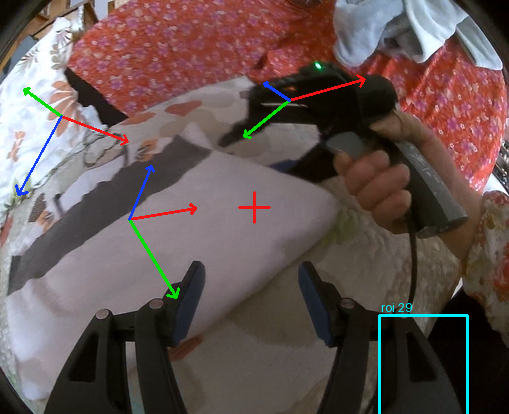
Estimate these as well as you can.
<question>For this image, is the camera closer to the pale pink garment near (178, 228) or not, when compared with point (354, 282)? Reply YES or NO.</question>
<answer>NO</answer>
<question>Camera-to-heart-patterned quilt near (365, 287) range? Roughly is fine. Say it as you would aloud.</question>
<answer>fifteen centimetres</answer>
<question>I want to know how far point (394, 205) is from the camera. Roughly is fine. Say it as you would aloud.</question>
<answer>eleven centimetres</answer>
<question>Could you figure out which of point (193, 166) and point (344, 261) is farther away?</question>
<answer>point (193, 166)</answer>
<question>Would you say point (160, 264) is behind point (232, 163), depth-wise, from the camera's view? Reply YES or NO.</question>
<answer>NO</answer>
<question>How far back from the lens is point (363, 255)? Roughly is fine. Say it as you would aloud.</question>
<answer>seventeen centimetres</answer>
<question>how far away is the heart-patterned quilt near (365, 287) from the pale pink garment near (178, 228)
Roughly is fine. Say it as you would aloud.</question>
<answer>eighteen centimetres</answer>
